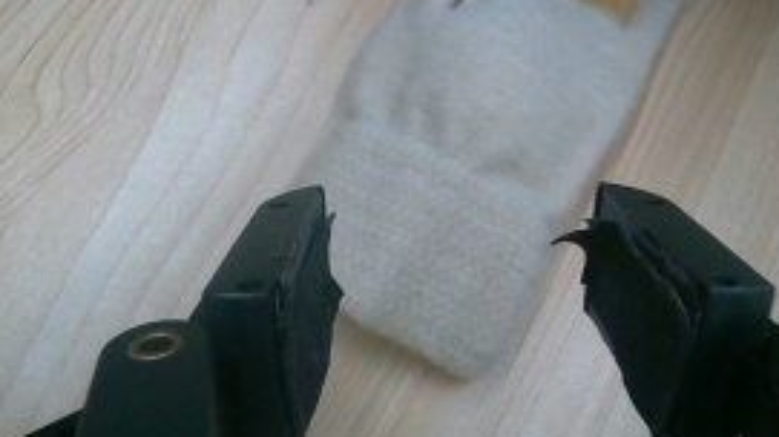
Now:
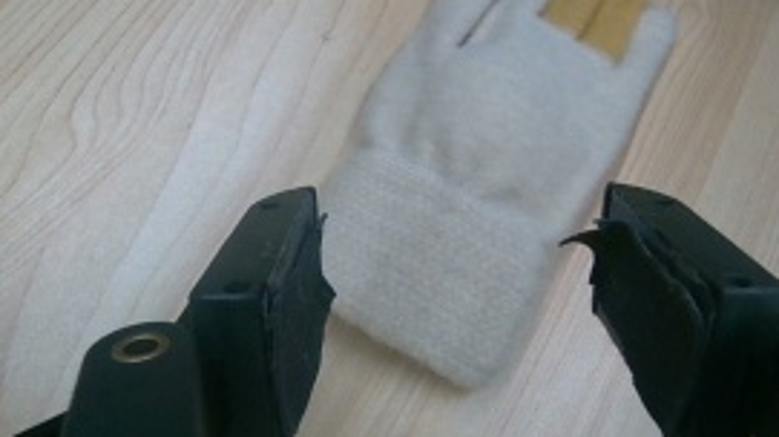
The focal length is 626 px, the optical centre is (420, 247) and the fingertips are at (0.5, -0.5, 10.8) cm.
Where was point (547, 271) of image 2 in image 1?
[550, 249]
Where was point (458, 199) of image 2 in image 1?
[452, 173]
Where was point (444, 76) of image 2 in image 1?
[435, 39]
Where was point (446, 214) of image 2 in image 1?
[439, 188]
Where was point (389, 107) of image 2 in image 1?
[376, 75]
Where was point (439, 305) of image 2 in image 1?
[432, 288]
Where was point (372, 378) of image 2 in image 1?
[357, 366]
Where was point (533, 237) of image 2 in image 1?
[534, 212]
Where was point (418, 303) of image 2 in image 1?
[409, 286]
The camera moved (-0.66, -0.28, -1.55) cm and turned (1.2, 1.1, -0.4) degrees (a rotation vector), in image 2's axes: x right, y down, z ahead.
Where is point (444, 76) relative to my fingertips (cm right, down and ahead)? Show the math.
Same point in image 1: (435, 39)
Lens distortion: small
With the camera's turn undone = (435, 39) rotated by (-1.2, -1.1, 0.4) degrees = (424, 54)
Disparity in y = 54 − 76 = -22 px
Pixels from centre = 54 − 247 = -193 px
Depth = (focal length × move down − pixels from centre × move ahead) / disparity = (626 × (-0.28) − (-193) × (-1.55)) / (-22) = (-175.28 − 299.15) / (-22) = -474.43 / (-22) = 21.6 cm
Right of the camera = (x − centre x) × depth / focal length = (444 − 420) × 21.6 / 626 = 0.8 cm
Down from the camera = (y − centre y) × depth / focal length = (76 − 247) × 21.6 / 626 = -5.9 cm
Offset = (right, down, depth) − fingertips = (0.8, -5.9, 21.6) − (0.5, -0.5, 10.8) = (0.3, -5.4, 10.8) cm
Between the fingers? no
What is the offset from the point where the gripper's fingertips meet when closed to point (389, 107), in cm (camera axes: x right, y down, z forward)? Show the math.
Same point in image 1: (376, 75)
Lens distortion: small
With the camera's turn undone = (376, 75) rotated by (-1.2, -1.1, 0.4) degrees = (365, 88)
Disparity in x = 365 − 389 = -24 px
Pixels from centre = 365 − 420 = -55 px
Depth = (focal length × move right − pixels from centre × move ahead) / disparity = (626 × (-0.66) − (-55) × (-1.55)) / (-24) = (-413.16 − 85.25) / (-24) = -498.41 / (-24) = 20.8 cm
Right of the camera = (x − centre x) × depth / focal length = (389 − 420) × 20.8 / 626 = -1.0 cm
Down from the camera = (y − centre y) × depth / focal length = (107 − 247) × 20.8 / 626 = -4.7 cm
Offset = (right, down, depth) − fingertips = (-1.0, -4.7, 20.8) − (0.5, -0.5, 10.8) = (-1.5, -4.2, 10.0) cm
Between the fingers? no
